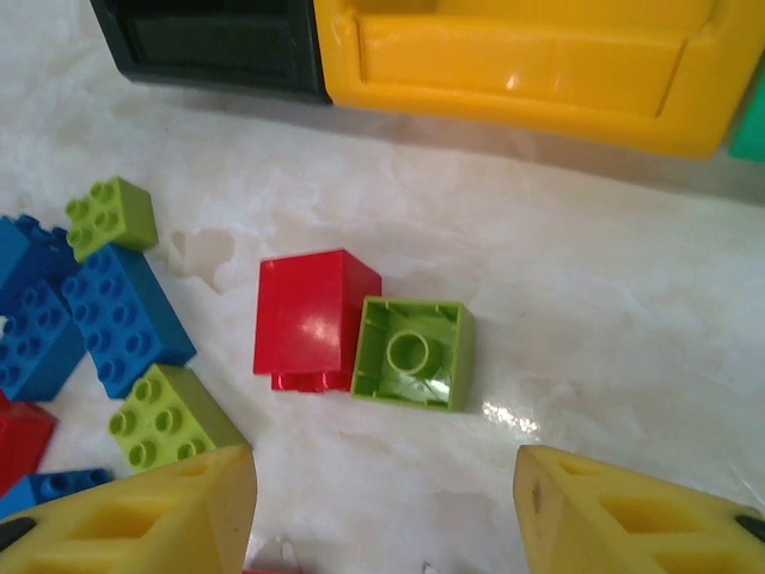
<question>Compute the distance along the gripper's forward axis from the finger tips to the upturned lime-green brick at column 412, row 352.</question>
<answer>In the pointing direction, the distance still to close between the jaws and the upturned lime-green brick at column 412, row 352 is 5.5 cm.</answer>
